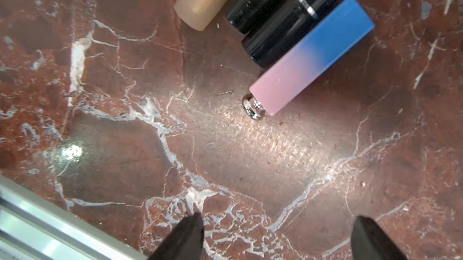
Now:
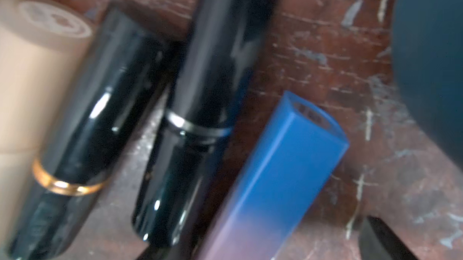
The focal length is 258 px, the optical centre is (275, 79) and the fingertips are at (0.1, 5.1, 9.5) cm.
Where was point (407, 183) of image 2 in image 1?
out of view
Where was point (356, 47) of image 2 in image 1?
out of view
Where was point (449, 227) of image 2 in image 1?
out of view
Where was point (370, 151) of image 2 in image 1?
[445, 22]
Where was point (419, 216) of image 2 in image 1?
out of view
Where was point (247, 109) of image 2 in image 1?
out of view
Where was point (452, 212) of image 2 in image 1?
out of view
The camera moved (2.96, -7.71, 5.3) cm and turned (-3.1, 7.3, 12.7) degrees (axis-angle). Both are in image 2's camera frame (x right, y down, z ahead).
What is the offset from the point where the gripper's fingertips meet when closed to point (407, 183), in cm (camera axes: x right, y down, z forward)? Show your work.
In image 1: out of view, so can't triangulate
Depth ≈ 9.6 cm
Right of the camera ≈ 4.9 cm
Down from the camera ≈ 3.6 cm
Offset = (right, down, depth) - fingertips = (4.9, 3.6, 9.6) - (0.1, 5.1, 9.5) = (4.8, -1.5, 0.1) cm
Is that point where the fingertips would close? maybe
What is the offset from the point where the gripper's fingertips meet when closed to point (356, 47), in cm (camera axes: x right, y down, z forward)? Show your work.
In image 1: out of view, so can't triangulate
Depth ≈ 8.2 cm
Right of the camera = (x - centre x) × depth / focal length = (356 - 275) × 8.2 / 258 = 2.6 cm
Down from the camera = (y - centre y) × depth / focal length = (47 - 79) × 8.2 / 258 = -1.0 cm
Offset = (right, down, depth) - fingertips = (2.6, -1.0, 8.2) - (0.1, 5.1, 9.5) = (2.5, -6.1, -1.3) cm
Is that point where the fingertips would close? no
